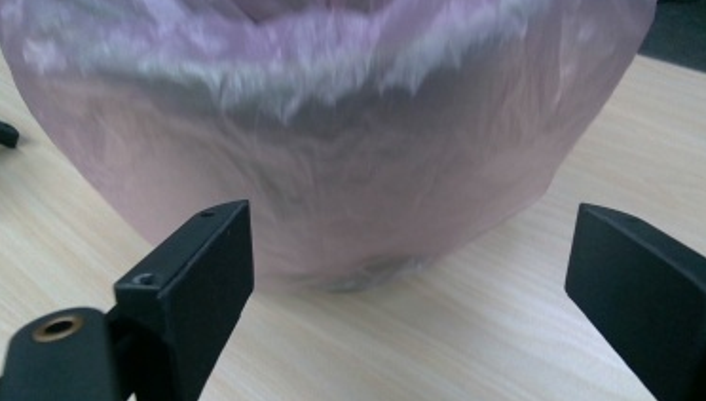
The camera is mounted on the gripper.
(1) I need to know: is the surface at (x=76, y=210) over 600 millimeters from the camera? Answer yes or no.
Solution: no
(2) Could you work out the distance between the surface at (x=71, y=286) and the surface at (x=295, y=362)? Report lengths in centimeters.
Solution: around 18.0 centimeters
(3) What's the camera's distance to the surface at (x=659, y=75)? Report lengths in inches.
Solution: around 15.2 inches
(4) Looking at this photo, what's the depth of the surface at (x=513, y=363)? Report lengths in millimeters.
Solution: around 248 millimeters
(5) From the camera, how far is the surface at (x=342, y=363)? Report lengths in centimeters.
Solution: around 25.7 centimeters
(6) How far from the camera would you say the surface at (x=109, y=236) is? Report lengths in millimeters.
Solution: around 329 millimeters
